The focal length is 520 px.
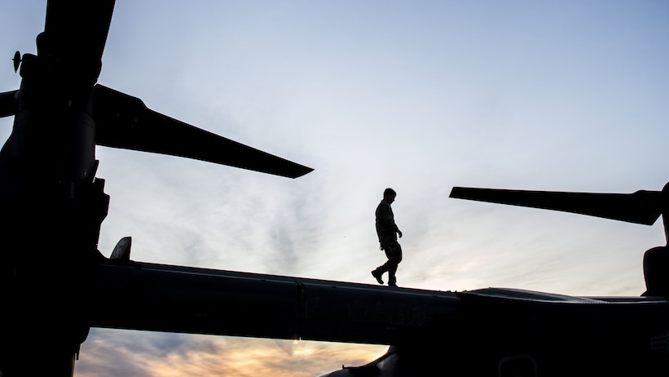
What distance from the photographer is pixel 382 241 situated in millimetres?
10560

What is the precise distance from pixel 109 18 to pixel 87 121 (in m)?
1.55

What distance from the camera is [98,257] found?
572cm

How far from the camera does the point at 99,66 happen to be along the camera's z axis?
5.85 m

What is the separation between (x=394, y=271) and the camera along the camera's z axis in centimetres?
1026

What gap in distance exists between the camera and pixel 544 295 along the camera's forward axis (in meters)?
8.26

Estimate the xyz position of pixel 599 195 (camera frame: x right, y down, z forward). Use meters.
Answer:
(4.95, 0.13, 9.74)

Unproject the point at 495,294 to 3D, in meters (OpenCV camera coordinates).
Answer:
(2.56, 1.68, 8.37)

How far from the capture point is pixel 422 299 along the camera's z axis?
7916 mm

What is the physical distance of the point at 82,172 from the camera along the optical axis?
576 centimetres

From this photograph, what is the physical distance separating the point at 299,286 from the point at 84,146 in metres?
3.21

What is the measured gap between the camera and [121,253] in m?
6.51

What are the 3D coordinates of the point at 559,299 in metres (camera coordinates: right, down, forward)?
(3.44, 1.68, 8.05)

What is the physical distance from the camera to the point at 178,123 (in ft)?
25.5
